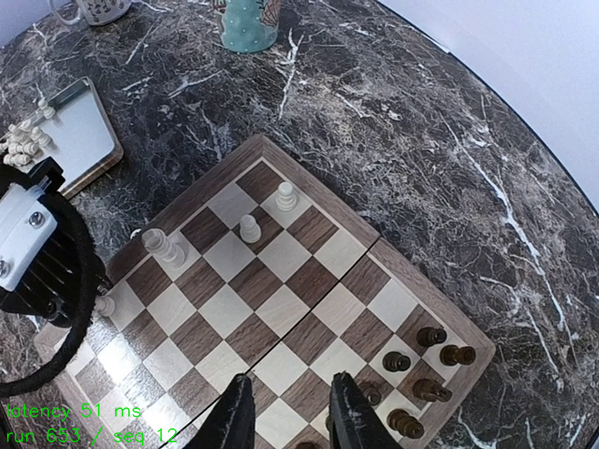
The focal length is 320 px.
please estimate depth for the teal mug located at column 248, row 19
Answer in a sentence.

In this image, the depth of the teal mug located at column 248, row 19 is roughly 12.1 inches.

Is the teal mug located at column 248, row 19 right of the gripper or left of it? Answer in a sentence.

Measured against the claw, the teal mug located at column 248, row 19 lies left.

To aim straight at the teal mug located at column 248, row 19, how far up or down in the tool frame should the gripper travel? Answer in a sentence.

Relative to where the jaws point in the wrist view, the teal mug located at column 248, row 19 is 6.4 inches up.

